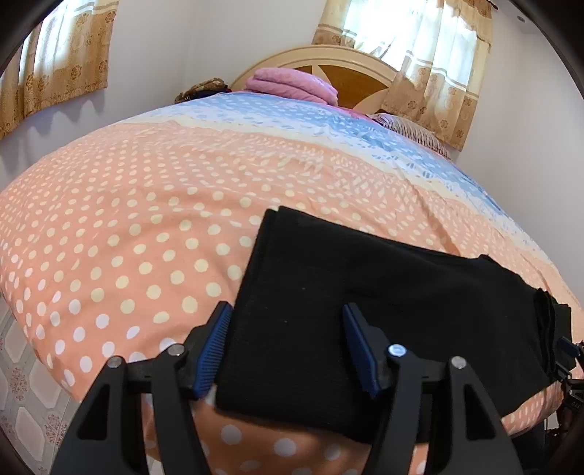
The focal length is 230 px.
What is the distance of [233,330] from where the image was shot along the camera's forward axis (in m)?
0.098

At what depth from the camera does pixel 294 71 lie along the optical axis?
110.5 centimetres

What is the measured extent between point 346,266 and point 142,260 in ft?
0.423

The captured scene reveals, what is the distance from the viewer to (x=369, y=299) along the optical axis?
122mm

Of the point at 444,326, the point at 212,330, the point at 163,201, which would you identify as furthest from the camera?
the point at 163,201

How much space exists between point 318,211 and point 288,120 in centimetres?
41.8

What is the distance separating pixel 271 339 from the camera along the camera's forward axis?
0.307ft

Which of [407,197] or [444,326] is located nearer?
[444,326]

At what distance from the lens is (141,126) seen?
0.333 meters

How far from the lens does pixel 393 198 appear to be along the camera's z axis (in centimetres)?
28.8

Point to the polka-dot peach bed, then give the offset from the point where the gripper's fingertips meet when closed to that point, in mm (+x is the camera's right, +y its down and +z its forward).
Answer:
(127, 219), offset (-124, -58, 14)

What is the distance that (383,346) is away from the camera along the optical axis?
0.078 m

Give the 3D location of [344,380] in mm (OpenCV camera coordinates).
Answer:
(26, 57, 83)

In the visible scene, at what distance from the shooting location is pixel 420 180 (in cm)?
40.6

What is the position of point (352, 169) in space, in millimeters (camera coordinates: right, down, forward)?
(108, -128, 330)

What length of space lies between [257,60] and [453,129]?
68.10 inches

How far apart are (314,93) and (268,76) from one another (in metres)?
0.314

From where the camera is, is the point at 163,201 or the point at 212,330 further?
the point at 163,201
